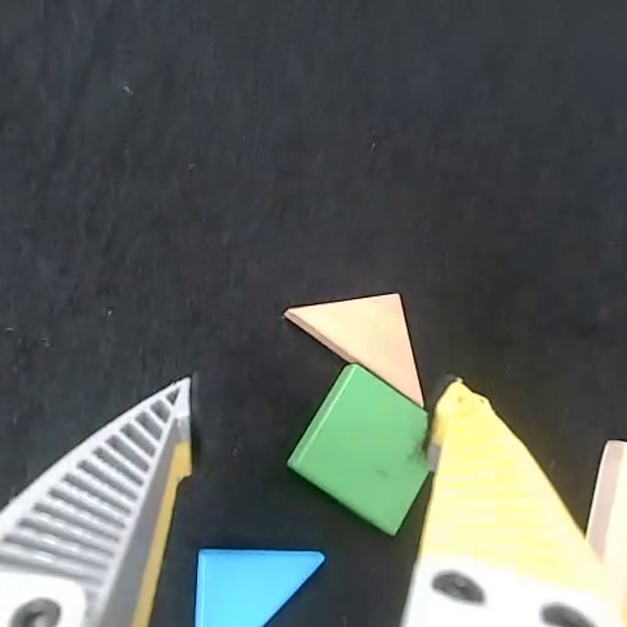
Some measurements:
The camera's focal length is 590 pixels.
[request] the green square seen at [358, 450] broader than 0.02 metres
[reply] yep
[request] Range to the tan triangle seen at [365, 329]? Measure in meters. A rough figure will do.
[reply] 0.18
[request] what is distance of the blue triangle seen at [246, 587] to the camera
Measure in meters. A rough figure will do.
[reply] 0.16
